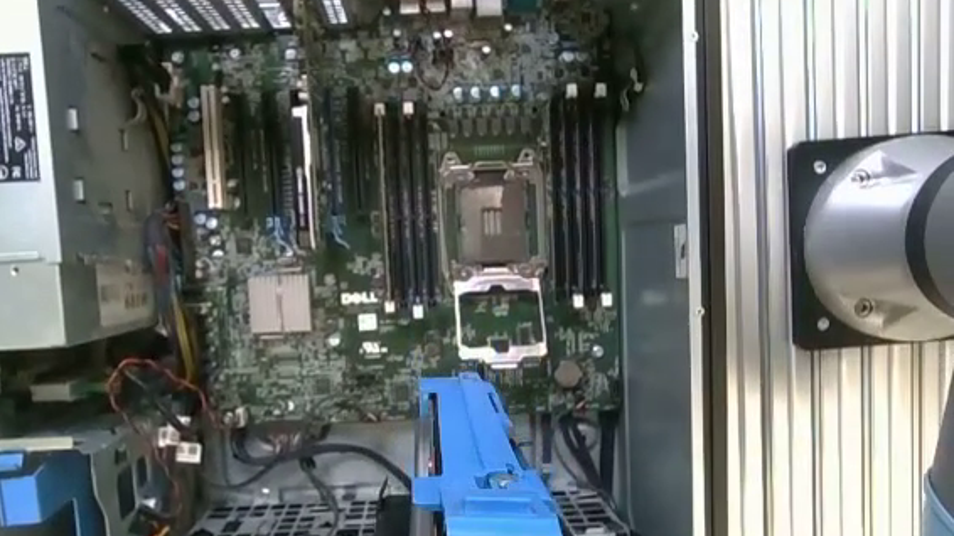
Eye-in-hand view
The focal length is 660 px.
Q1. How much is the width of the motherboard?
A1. about 12.3 inches

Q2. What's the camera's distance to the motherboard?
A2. about 18.8 inches

